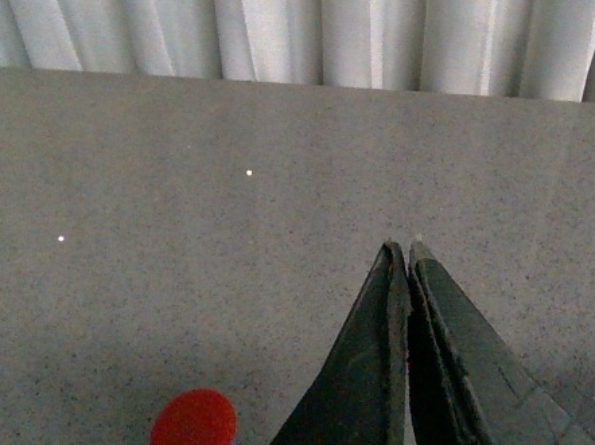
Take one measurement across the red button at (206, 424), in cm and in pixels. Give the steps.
Real size ≈ 3.6 cm
Edge pixels: (154, 424), (236, 424)
Size in pixels = 236 - 154 = 82 px
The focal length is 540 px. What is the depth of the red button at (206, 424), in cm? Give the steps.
Depth = focal length × real size / size in pixels = 540 × 3.6 / 82 = 23.7 cm
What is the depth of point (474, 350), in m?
0.071
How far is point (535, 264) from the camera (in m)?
0.437
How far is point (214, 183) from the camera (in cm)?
52.9
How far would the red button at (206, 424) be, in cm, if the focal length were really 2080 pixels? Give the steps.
Depth = focal length × real size / size in pixels = 2080 × 3.6 / 82 = 91.3 cm
